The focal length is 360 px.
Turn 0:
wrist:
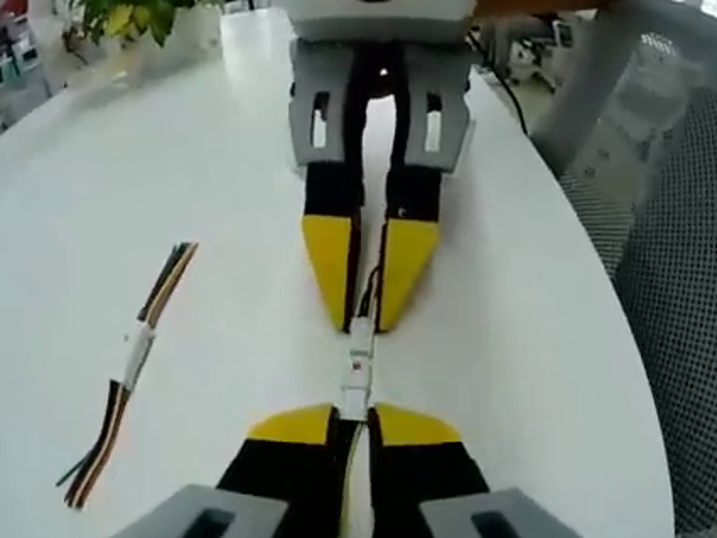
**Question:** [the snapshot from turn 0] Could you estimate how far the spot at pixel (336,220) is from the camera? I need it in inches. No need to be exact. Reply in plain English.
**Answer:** The camera sees the spot at pixel (336,220) at a depth of 6 in.

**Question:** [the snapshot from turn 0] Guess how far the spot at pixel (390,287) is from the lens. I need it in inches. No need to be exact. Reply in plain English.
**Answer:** The range from the camera to the spot at pixel (390,287) is 6 in.

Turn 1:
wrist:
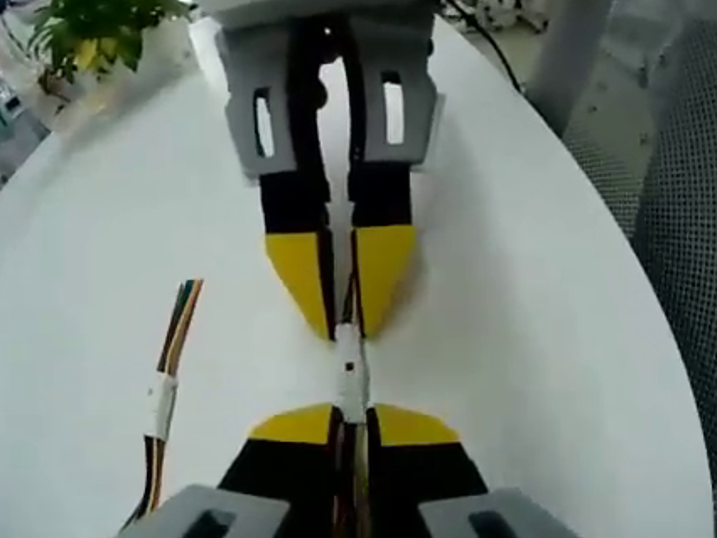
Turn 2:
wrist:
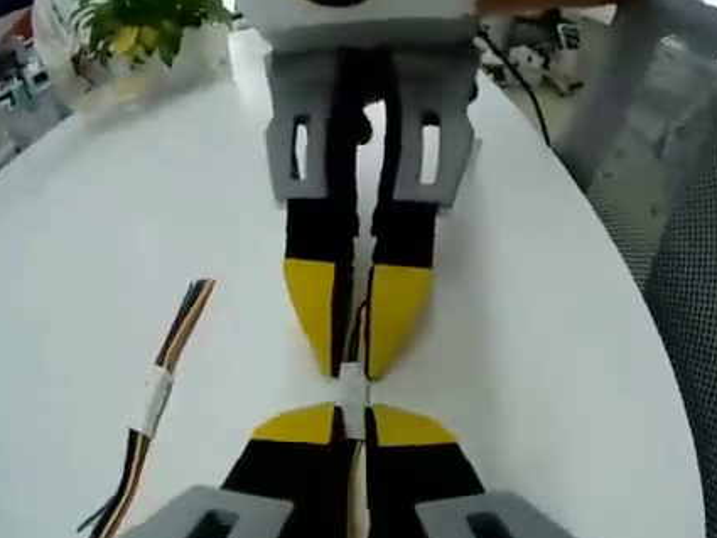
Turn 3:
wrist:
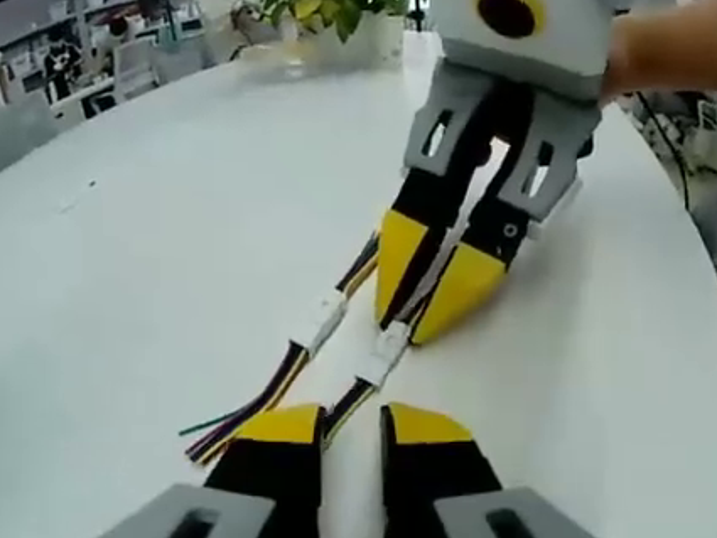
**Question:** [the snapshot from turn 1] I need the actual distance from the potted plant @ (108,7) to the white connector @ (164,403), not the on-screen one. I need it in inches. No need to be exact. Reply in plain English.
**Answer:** Measured point to point, the potted plant @ (108,7) and the white connector @ (164,403) are 26 in apart.

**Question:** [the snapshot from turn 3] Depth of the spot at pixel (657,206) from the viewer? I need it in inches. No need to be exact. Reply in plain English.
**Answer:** From the look of it, the spot at pixel (657,206) is 9 in from the camera.

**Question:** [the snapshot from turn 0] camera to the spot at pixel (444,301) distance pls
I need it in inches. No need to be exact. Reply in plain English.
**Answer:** In camera coordinates, the spot at pixel (444,301) has a depth of 6 in.

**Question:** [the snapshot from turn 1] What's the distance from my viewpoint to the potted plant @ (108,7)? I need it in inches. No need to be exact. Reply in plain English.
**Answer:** The camera depth at the potted plant @ (108,7) is 15 in.

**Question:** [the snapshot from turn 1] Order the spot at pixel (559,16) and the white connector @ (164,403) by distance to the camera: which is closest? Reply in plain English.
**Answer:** Weighing the spot at pixel (559,16) against the white connector @ (164,403) for camera distance, the nearer is the white connector @ (164,403).

